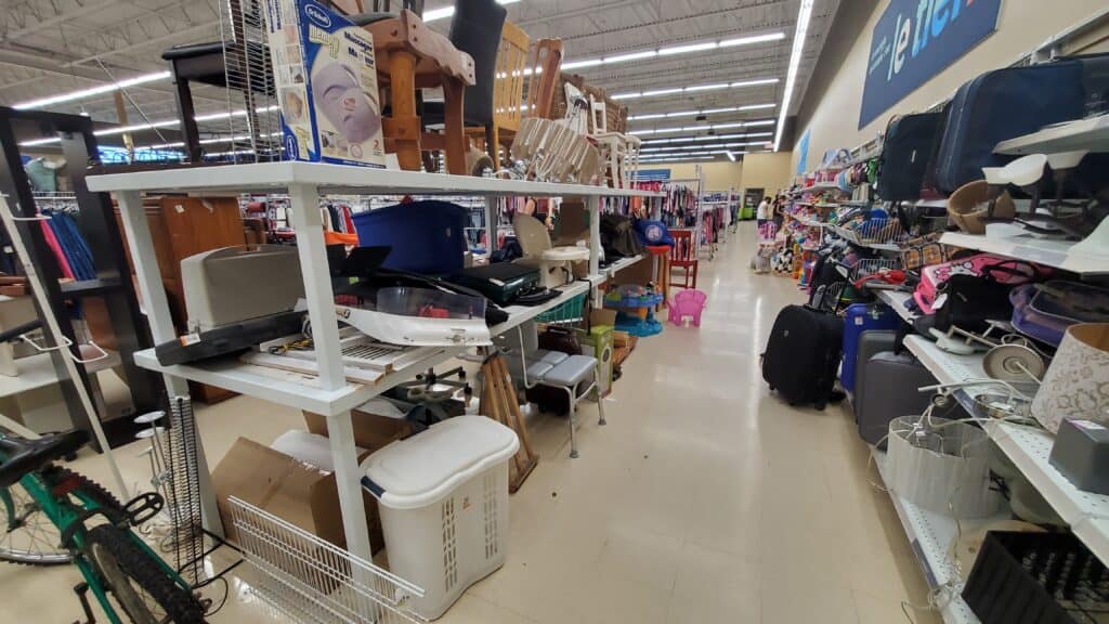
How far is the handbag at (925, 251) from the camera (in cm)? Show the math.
Opposite edges: (901, 264), (951, 249)
Real size ≈ 30.9 cm
Size in pixels = √((951 − 901)² + (264 − 249)²) = 52 px
Focal length ≈ 420 px
Distance from the camera = focal length × real size ÷ size in pixels = 420 × 30.9 ÷ 52 = 249.6 cm
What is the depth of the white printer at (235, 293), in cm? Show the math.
Opposite edges: (183, 295), (301, 271)
Real size ≈ 38.5 cm
Size in pixels = √((301 − 183)² + (295 − 271)²) = 120 px
Distance from the camera = focal length × real size ÷ size in pixels = 420 × 38.5 ÷ 120 = 134.8 cm
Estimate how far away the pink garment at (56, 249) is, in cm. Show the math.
Opposite edges: (42, 219), (70, 280)
Real size ≈ 41.2 cm
Size in pixels = √((70 − 42)² + (280 − 219)²) = 67 px
Distance from the camera = focal length × real size ÷ size in pixels = 420 × 41.2 ÷ 67 = 258.3 cm
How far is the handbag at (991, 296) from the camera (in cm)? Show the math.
Opposite edges: (932, 307), (1037, 277)
Real size ≈ 39.9 cm
Size in pixels = √((1037 − 932)² + (307 − 277)²) = 109 px
Distance from the camera = focal length × real size ÷ size in pixels = 420 × 39.9 ÷ 109 = 153.7 cm
